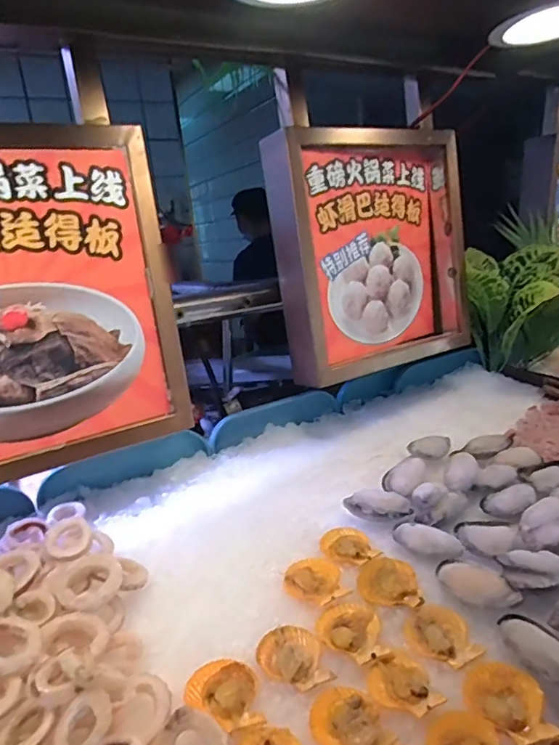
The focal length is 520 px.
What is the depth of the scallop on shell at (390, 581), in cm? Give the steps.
Edge pixels: (356, 586), (419, 586)
Real span ≈ 6.9 cm
Span in the image = 419 - 356 = 63 px
Distance from the camera = focal length × real span / span in the image = 520 × 6.9 / 63 = 57.0 cm
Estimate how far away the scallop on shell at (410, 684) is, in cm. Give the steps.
Edge pixels: (378, 657), (421, 717)
Real span ≈ 6.7 cm
Span in the image = √((421 - 378)² + (717 - 657)²) = 74 px
Distance from the camera = focal length × real span / span in the image = 520 × 6.7 / 74 = 47.1 cm
